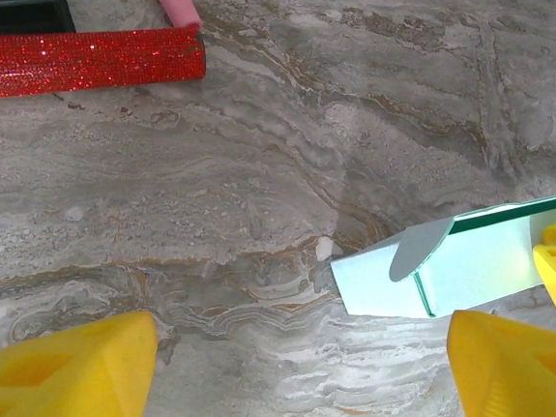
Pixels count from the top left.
If you ran np.flipud on the photo, which side would the red glitter handle appear on, right or left? Return JSON.
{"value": "left"}
Should someone behind the camera, looking the same way, grab the red glitter handle with their right or left hand if they want to reach across their body? Return JSON.
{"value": "right"}
